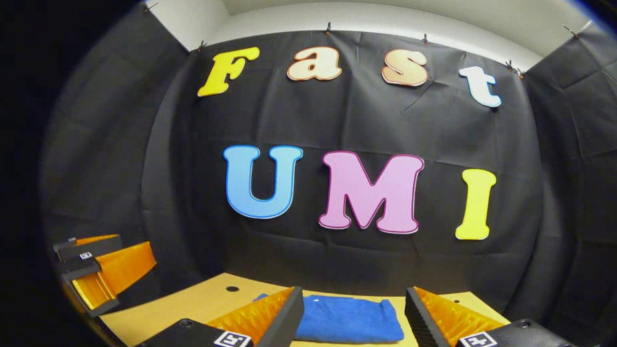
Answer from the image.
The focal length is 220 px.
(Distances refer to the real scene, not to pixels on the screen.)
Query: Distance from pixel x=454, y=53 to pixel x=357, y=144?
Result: approx. 34.9 inches
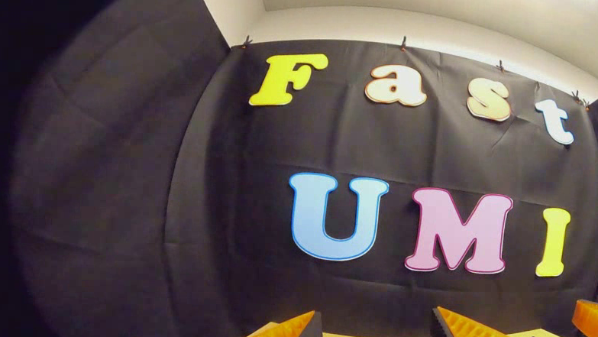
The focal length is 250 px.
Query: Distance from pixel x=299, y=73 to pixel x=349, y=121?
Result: approx. 14.4 inches
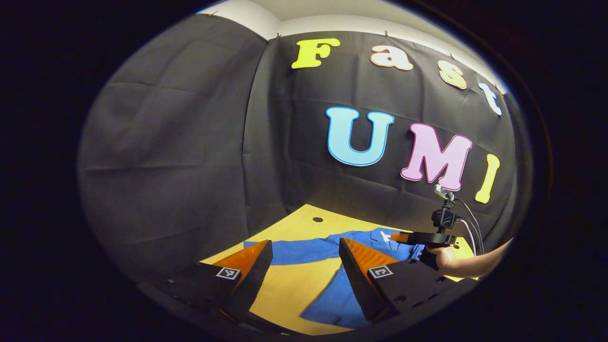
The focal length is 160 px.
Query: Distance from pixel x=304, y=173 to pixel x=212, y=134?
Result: approx. 22.6 inches
